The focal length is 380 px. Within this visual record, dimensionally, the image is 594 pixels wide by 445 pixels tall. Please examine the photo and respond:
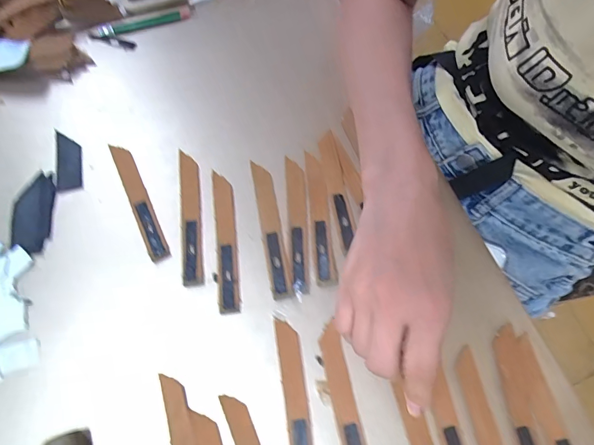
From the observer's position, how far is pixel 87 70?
0.409 meters

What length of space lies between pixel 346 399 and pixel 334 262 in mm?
101

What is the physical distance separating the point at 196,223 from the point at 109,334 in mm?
109

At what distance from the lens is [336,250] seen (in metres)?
0.315

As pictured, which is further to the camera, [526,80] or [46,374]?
[46,374]

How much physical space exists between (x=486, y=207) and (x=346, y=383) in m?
0.238

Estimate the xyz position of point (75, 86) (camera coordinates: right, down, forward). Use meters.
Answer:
(-0.236, -0.145, 0.404)

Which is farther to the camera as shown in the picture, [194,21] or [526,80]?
[194,21]

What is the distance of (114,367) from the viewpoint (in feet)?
0.923

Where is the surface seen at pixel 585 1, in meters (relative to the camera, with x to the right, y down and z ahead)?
(0.145, -0.111, 0.191)

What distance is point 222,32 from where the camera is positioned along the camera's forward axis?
1.537 ft

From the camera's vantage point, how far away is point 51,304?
0.300m

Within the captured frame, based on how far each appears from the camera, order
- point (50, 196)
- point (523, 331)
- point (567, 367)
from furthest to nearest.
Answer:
point (567, 367)
point (50, 196)
point (523, 331)

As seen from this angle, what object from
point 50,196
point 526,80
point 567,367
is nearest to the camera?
point 526,80

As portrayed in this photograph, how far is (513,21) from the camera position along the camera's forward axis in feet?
0.769

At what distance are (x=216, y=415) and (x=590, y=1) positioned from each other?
0.329 meters

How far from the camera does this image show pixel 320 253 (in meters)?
0.316

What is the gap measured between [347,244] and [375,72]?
140 mm

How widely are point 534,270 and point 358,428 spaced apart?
0.875 ft

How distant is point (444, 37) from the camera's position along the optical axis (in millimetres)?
492

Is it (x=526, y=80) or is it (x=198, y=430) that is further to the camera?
(x=198, y=430)

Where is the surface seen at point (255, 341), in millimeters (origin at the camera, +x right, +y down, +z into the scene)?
(-32, 90, 289)

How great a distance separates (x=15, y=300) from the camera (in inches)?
11.74
